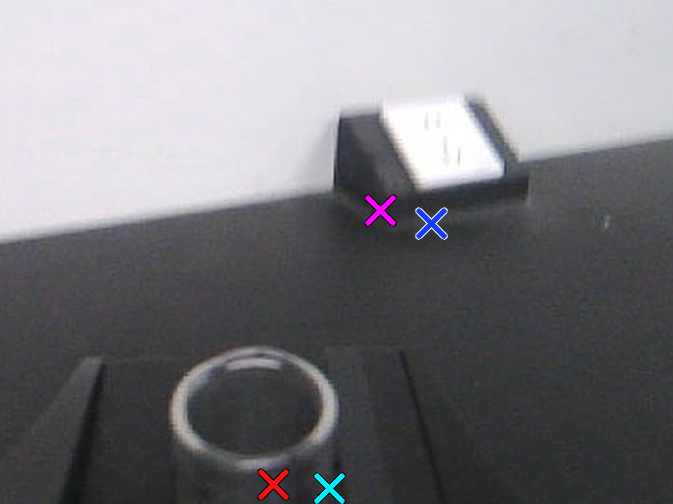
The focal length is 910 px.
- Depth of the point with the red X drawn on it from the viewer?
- 0.092 m
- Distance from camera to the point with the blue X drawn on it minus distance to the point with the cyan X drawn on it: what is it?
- 0.661 m
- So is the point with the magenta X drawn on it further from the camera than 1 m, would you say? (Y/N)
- N
